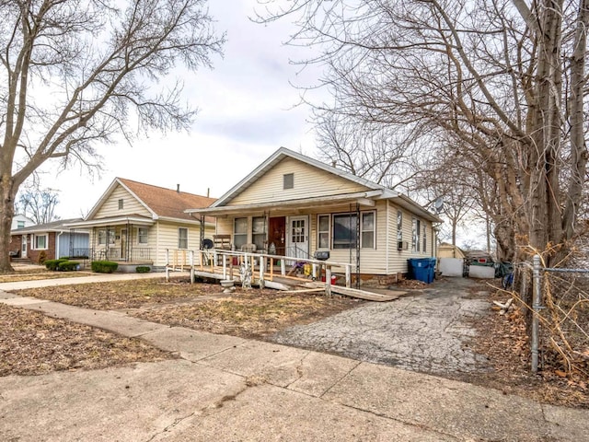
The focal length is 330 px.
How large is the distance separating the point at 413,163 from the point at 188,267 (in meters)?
8.90

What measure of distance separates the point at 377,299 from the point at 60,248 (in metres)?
26.6

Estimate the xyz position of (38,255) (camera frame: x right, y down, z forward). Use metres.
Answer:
(-20.63, 2.78, 26.91)

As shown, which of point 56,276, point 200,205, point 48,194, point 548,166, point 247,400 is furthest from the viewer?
point 48,194

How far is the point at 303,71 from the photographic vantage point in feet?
17.3

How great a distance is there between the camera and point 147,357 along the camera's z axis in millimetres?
4004

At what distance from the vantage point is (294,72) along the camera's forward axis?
209 inches

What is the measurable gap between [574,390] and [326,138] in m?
19.4

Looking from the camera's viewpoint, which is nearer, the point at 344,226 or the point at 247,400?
the point at 247,400

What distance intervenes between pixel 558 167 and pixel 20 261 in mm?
35453

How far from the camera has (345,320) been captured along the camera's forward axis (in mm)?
6160

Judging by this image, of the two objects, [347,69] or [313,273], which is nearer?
[347,69]

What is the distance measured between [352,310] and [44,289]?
934 centimetres

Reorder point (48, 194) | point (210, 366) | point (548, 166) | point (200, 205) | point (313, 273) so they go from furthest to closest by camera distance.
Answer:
point (48, 194), point (200, 205), point (313, 273), point (548, 166), point (210, 366)

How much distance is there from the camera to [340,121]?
6082 millimetres

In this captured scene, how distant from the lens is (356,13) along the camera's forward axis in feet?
16.1

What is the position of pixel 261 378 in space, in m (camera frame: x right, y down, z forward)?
(-0.33, 1.59, 3.36)

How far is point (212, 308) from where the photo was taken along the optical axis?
23.4ft

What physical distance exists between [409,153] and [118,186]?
19.2 meters

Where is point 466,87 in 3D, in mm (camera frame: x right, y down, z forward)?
(2818, -2199, 5488)

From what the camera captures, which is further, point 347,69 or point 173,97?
point 173,97

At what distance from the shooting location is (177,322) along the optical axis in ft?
19.2

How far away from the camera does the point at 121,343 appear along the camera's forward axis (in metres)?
4.50
